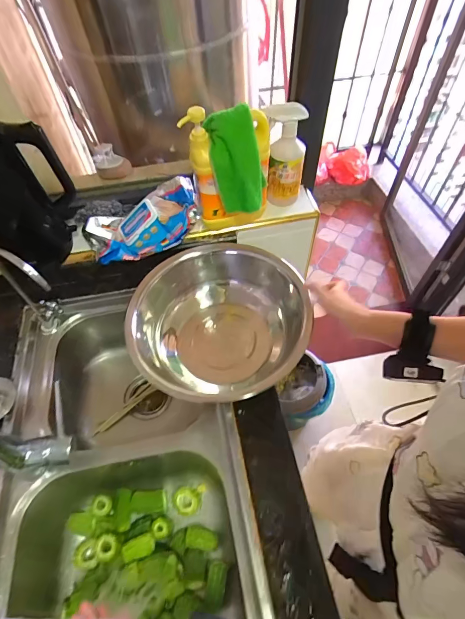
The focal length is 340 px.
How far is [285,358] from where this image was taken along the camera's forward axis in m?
0.514

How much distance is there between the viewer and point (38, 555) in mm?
616

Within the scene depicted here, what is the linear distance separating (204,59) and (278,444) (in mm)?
913

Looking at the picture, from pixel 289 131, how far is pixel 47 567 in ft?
3.102

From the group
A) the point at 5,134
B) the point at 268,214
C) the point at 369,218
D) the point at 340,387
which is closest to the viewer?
the point at 5,134

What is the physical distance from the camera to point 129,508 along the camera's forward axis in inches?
25.14

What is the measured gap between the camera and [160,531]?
622 millimetres

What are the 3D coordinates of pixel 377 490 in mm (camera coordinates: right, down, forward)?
(183, 229, 434)

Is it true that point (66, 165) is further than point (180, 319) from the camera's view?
Yes

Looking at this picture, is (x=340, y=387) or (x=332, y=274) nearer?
(x=340, y=387)

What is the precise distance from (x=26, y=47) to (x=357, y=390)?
2.085 m

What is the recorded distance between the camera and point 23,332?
0.707m

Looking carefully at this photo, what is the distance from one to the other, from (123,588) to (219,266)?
571 mm

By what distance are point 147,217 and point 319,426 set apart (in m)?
1.213

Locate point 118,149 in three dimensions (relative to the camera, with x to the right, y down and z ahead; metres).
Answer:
(-0.351, -0.493, 1.058)

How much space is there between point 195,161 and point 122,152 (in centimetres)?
53.8

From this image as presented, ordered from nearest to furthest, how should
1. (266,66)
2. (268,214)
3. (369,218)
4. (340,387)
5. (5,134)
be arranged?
1. (5,134)
2. (268,214)
3. (340,387)
4. (266,66)
5. (369,218)

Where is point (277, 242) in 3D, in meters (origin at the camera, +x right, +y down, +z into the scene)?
(0.111, -0.163, 0.836)

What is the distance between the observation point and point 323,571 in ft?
1.504

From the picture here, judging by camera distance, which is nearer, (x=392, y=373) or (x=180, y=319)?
(x=392, y=373)

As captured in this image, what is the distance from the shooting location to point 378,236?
2125mm

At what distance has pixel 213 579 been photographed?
587 millimetres

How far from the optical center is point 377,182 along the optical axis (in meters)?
2.318
